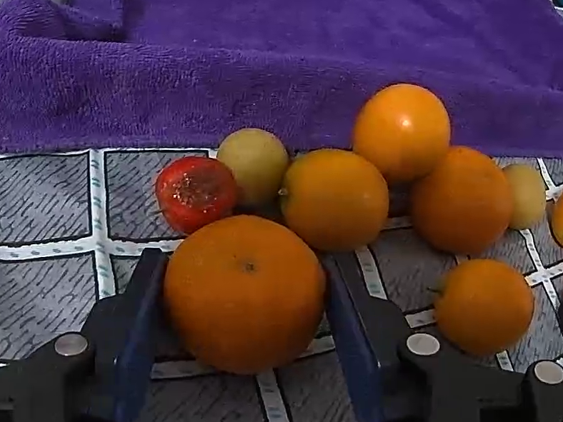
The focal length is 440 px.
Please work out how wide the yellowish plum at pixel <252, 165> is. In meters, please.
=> It's about 0.018m across.
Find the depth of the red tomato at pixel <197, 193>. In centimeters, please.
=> It's about 12.4cm away.
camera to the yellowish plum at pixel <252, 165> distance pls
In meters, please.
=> It's about 0.134m away.
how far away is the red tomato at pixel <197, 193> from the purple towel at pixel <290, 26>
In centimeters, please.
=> Estimated: 11.9cm.
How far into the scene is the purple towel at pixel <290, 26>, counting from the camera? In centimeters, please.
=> About 21.0cm from the camera.
